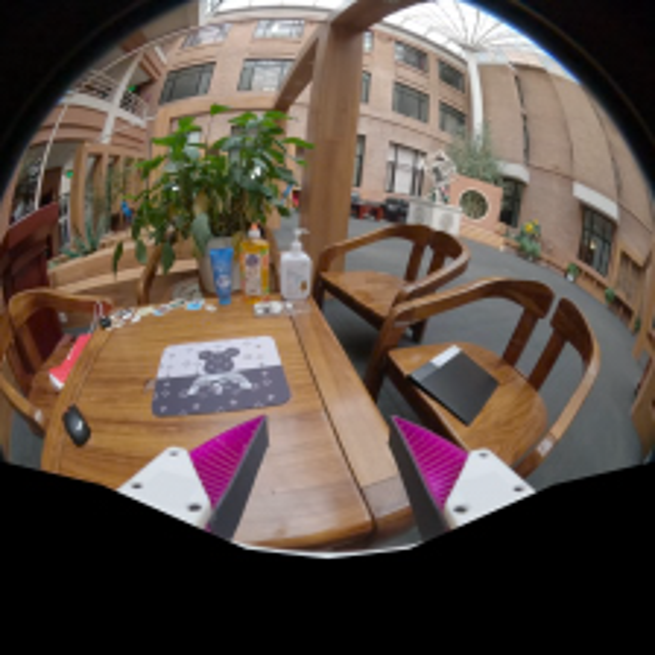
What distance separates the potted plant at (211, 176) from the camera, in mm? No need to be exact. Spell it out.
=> nine hundred millimetres
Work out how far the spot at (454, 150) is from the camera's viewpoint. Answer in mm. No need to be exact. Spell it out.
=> five thousand nine hundred eighteen millimetres
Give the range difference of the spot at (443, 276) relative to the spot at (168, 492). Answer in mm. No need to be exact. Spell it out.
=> nine hundred sixty-two millimetres
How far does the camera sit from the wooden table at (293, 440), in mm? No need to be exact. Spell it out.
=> three hundred forty-five millimetres
